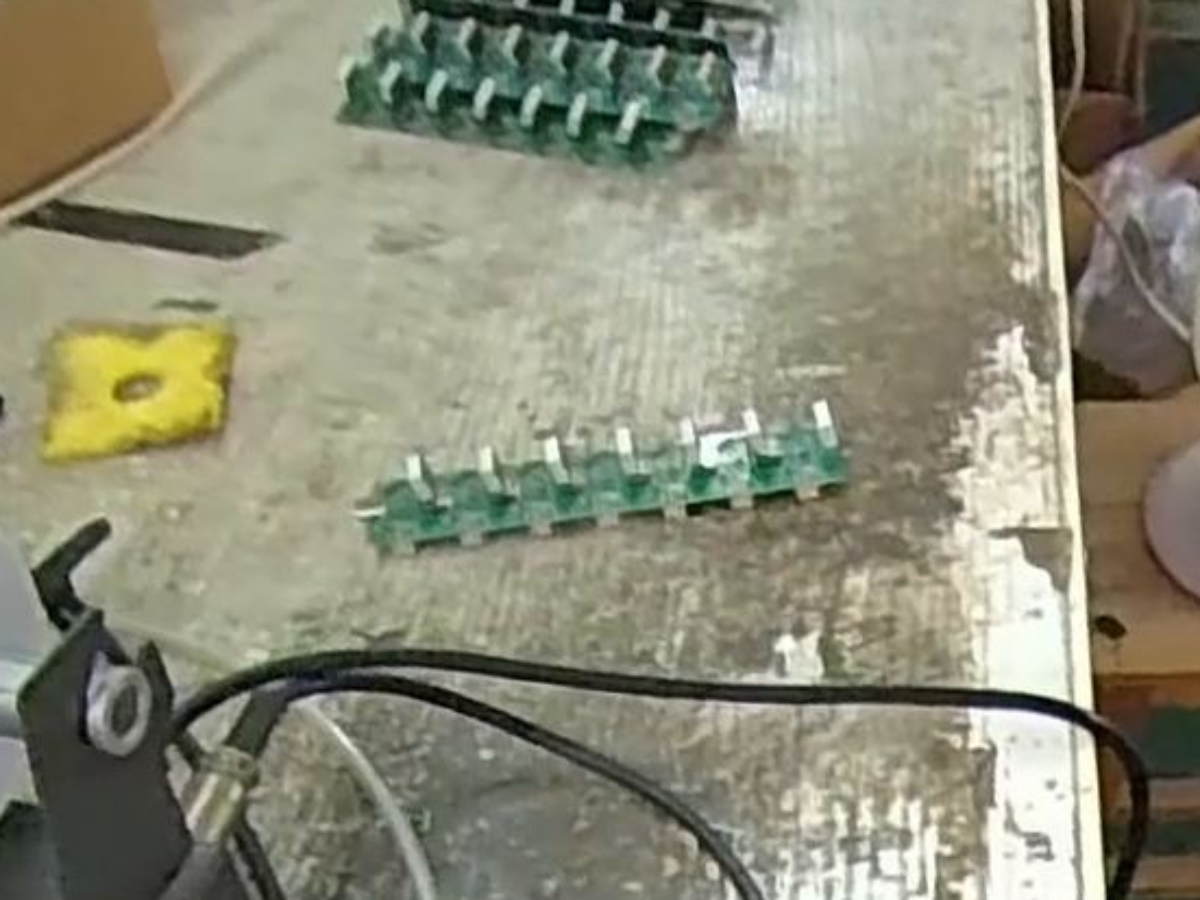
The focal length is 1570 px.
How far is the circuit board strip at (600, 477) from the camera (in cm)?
46.4
